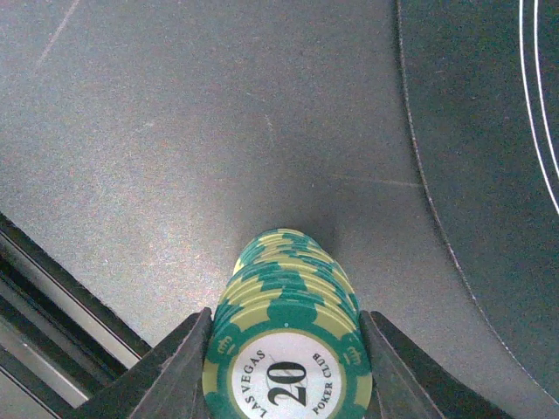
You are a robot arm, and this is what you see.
Where along the depth axis is the spot at pixel (338, 333), counting from the camera in mm? Just the number. 77
Work out how far the spot at pixel (232, 354) is from the camera's viewpoint. (Unit: mm) Just the number. 72
How far back from the lens is the spot at pixel (544, 202) in mm? Just the number. 138
How much distance separates the camera from the spot at pixel (120, 50) in mm? Just the number. 136
How far from the camera would you say the spot at pixel (239, 169) is in mm? Just the number. 141
distance camera the spot at pixel (489, 15)
(Unit: mm) Just the number. 128
please estimate depth for the spot at pixel (458, 249)
(Unit: mm) Just the number. 141
Find the distance between the spot at pixel (489, 15) and the spot at pixel (458, 249). (Unit: mm) Just the number. 91
